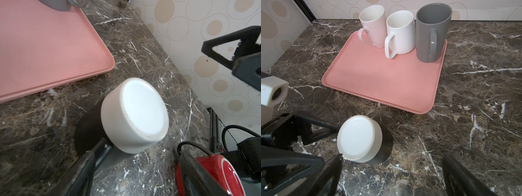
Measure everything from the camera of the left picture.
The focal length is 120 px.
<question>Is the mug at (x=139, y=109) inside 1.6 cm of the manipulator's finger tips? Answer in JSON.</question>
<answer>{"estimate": false}</answer>
